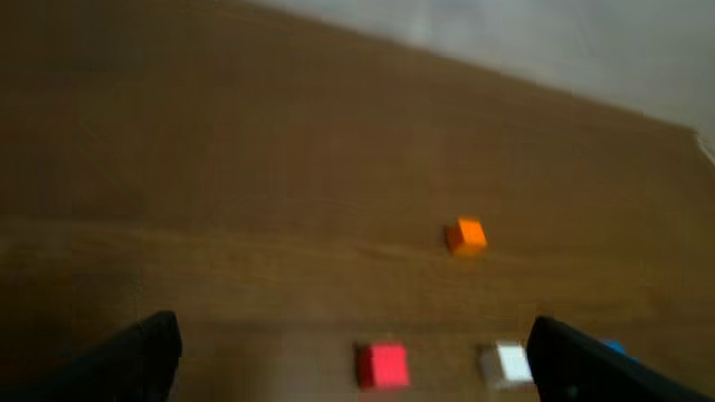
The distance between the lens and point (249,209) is 315 millimeters.
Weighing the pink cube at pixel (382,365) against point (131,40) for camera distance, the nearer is the pink cube at pixel (382,365).
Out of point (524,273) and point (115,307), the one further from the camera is point (524,273).
